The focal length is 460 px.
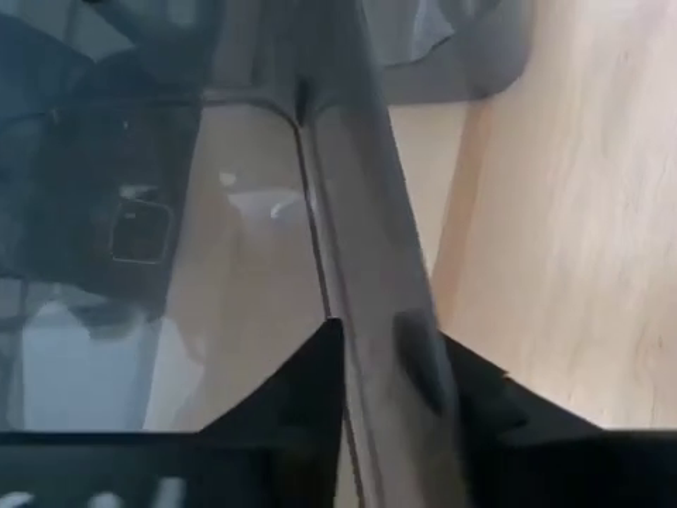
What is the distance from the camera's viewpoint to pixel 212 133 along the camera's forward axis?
0.328m

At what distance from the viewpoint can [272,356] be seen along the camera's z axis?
0.968ft

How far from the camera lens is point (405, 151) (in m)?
0.259

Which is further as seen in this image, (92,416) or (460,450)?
(92,416)

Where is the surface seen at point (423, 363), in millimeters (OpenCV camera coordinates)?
(17, 21, 89)

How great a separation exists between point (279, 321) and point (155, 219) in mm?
126

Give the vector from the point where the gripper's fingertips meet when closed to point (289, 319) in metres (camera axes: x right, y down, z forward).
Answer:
(-0.042, 0.023, 0.182)

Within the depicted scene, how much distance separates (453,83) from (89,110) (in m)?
0.268

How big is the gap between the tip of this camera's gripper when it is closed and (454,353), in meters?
0.027

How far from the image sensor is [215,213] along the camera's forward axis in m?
0.326

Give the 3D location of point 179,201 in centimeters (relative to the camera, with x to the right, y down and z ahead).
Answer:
(-11.7, -3.9, 33.5)

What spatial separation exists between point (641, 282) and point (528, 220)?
5.6cm

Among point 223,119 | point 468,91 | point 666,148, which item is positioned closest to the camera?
point 666,148

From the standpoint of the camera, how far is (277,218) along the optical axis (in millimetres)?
303

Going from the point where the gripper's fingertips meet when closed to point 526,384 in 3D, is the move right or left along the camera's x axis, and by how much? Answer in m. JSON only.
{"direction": "right", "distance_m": 0.081}

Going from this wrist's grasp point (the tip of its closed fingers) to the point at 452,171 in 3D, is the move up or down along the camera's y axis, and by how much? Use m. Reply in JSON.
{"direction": "up", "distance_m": 0.064}

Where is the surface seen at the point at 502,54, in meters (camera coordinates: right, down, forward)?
(0.083, -0.101, 0.229)

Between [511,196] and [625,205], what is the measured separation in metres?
0.050

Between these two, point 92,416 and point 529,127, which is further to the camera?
point 92,416

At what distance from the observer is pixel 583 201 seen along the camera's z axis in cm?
21.4

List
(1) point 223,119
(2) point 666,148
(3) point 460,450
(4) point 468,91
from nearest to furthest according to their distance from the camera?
(3) point 460,450
(2) point 666,148
(4) point 468,91
(1) point 223,119

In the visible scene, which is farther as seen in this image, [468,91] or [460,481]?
[468,91]

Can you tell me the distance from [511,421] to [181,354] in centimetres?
30.9

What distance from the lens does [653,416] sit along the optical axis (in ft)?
0.638

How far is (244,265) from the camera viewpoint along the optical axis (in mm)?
312

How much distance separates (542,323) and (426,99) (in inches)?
5.29

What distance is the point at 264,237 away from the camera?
306mm
